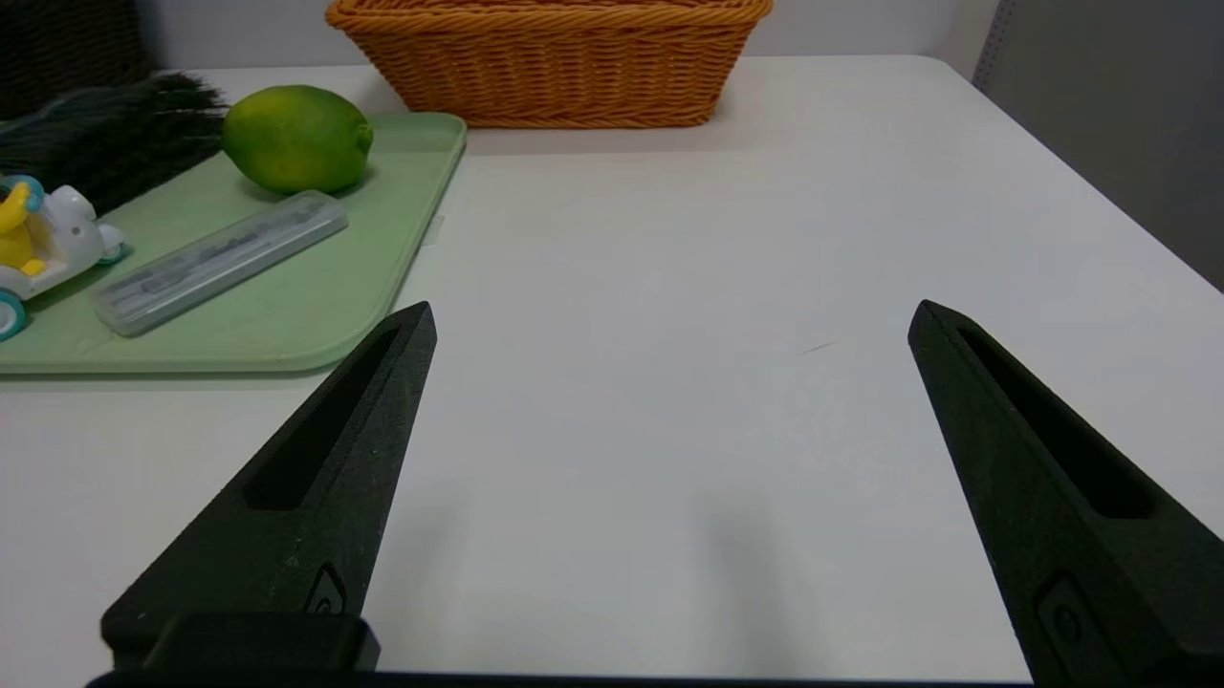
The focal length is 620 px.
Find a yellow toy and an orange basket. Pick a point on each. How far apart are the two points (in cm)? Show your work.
Yellow toy: pixel (38, 244), depth ≈ 29.3 cm
Orange basket: pixel (550, 61), depth ≈ 41.2 cm
Offset across the image ≈ 27.1 cm
Depth offset = 41.2 - 29.3 = 11.9 cm
Straight-line distance = sqrt(offset across the image^2 + depth offset^2) = sqrt(27.1^2 + 11.9^2) = 29.6 cm
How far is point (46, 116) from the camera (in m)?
0.368
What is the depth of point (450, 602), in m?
0.191
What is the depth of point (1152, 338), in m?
0.274
